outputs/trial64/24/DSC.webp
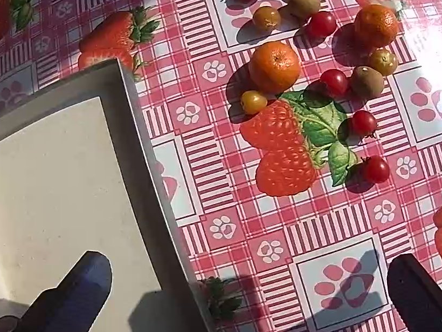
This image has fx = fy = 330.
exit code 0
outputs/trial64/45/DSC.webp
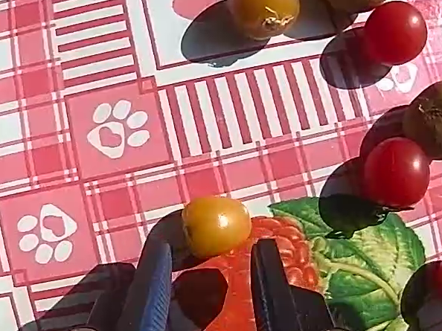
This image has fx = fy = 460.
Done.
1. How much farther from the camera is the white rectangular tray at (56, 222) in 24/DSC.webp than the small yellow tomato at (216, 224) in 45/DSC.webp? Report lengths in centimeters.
13.1 centimetres
